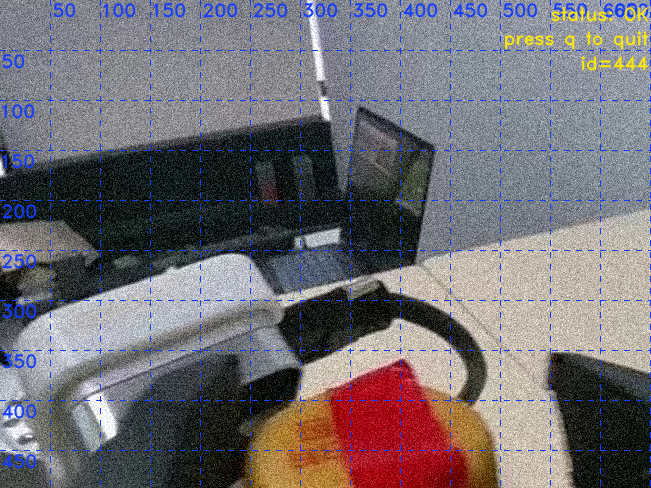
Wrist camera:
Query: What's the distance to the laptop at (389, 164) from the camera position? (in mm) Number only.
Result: 974
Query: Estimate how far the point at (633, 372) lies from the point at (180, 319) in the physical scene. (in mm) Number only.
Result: 76
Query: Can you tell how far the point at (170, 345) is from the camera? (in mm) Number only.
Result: 129
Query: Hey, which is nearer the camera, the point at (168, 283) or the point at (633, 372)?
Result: point at (633, 372)
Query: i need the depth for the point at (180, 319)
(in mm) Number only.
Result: 130
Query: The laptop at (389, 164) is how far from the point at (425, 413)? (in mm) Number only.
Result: 900
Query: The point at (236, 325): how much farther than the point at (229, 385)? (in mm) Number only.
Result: 40
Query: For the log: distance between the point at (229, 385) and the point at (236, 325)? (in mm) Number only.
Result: 40
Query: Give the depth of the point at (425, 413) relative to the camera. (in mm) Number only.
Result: 85
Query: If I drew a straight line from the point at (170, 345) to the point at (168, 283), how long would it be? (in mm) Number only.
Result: 14
